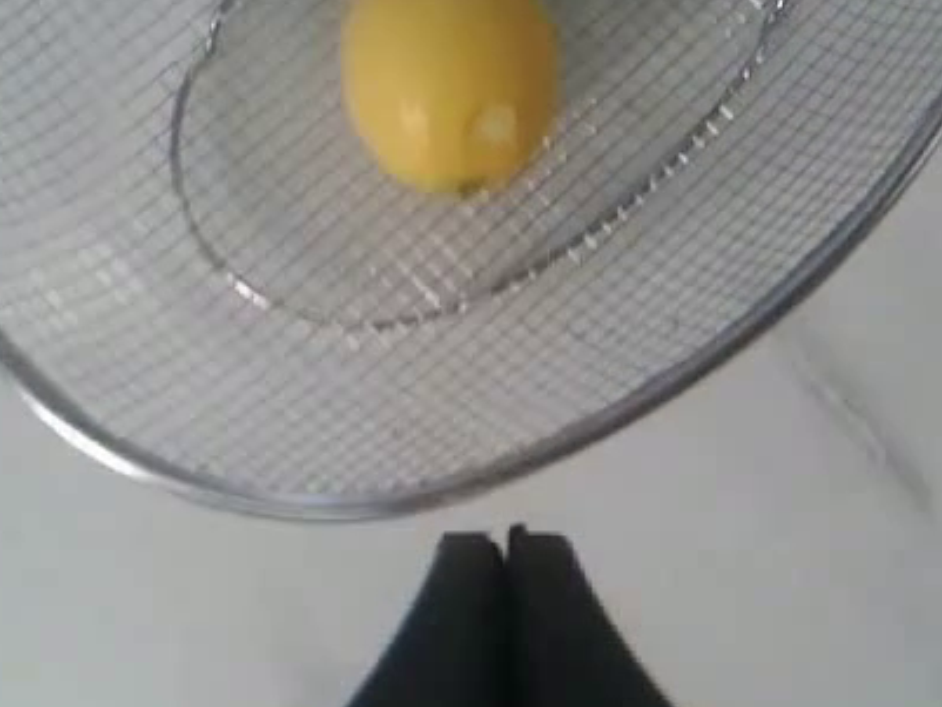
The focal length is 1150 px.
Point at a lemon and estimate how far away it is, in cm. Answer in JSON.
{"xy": [452, 43], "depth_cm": 28.1}
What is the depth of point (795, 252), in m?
0.346
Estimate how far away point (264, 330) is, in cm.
33.1
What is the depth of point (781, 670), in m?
0.337
